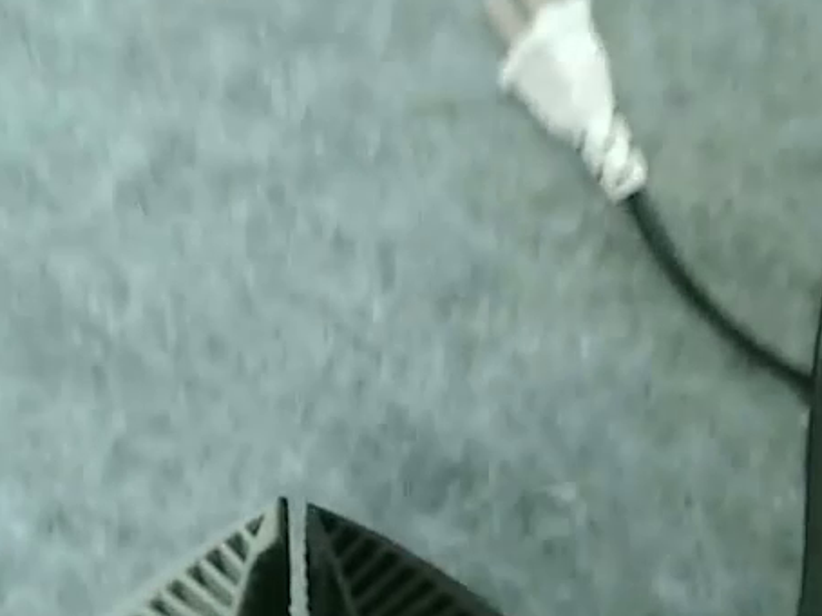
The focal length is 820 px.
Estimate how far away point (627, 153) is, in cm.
18.2
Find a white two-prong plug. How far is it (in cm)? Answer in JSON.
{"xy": [556, 67], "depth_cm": 18.4}
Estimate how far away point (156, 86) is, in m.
0.188
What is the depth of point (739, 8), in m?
0.185
